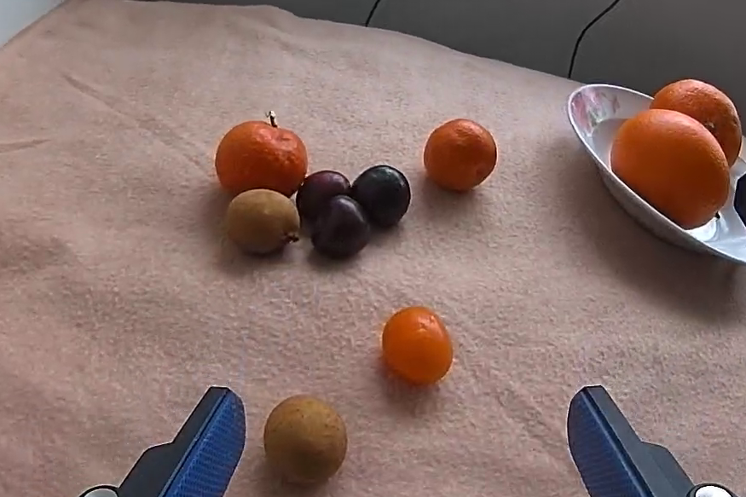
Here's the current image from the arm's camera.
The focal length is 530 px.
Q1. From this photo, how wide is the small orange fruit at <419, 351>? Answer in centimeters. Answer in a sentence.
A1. To fit around the small orange fruit at <419, 351>, the fingers should spread 2.4 cm.

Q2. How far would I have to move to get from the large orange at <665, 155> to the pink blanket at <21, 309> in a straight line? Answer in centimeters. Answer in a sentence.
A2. The straight-line distance between the large orange at <665, 155> and the pink blanket at <21, 309> is 30.8 cm.

